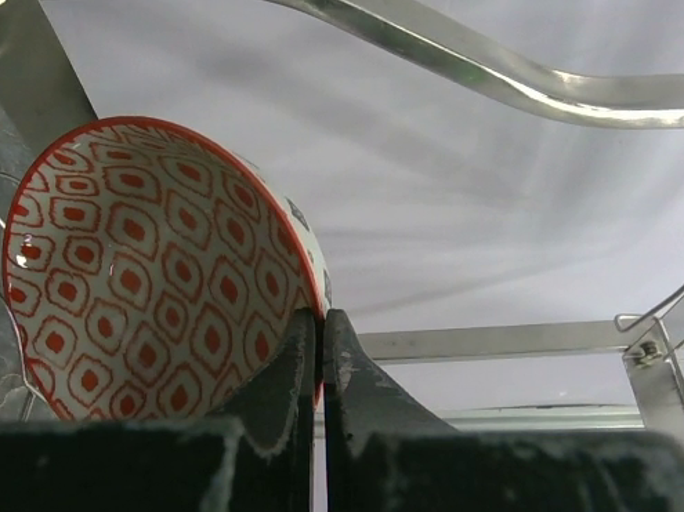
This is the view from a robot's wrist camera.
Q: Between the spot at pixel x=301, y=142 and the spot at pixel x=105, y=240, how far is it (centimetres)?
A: 14.8 centimetres
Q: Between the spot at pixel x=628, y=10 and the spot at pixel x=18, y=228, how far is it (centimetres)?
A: 26.3 centimetres
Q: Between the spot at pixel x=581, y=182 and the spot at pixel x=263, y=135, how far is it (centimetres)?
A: 20.2 centimetres
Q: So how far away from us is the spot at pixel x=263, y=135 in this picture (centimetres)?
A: 29.0 centimetres
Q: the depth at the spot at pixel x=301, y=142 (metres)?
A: 0.296 metres
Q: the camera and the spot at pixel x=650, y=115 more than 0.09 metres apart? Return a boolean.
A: true
